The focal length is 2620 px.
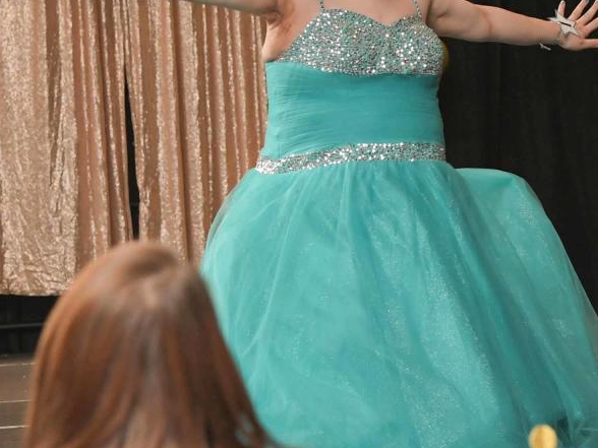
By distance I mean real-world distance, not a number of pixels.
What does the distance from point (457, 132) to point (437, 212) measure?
7290mm

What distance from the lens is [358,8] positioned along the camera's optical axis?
6753 millimetres

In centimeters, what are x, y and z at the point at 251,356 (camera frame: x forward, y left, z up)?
(607, 11, -31)

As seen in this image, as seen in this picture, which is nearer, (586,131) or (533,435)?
(533,435)

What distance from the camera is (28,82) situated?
12.5 metres

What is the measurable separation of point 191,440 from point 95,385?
0.32 feet

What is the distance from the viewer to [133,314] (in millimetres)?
2234

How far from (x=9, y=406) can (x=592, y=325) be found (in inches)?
129

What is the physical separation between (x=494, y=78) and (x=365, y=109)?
7.15 m

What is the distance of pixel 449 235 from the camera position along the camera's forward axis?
251 inches

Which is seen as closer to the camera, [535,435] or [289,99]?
[535,435]

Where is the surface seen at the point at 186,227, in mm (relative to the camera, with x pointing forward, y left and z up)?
(12747, 546, -15)

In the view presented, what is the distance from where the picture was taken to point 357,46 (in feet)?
21.6

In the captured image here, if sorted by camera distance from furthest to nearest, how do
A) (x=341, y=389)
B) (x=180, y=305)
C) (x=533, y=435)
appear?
(x=341, y=389)
(x=533, y=435)
(x=180, y=305)

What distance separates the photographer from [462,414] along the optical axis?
578 centimetres

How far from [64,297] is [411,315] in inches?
148

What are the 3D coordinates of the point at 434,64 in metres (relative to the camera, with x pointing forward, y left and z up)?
(6.80, -0.35, 0.41)

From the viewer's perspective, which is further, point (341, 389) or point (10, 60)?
point (10, 60)

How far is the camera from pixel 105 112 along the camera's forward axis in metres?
12.7

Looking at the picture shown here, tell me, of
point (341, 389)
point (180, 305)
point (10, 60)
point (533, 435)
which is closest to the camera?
point (180, 305)

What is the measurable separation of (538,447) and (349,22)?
4017mm

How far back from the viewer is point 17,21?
12.4 m

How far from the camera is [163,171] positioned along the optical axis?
12664mm
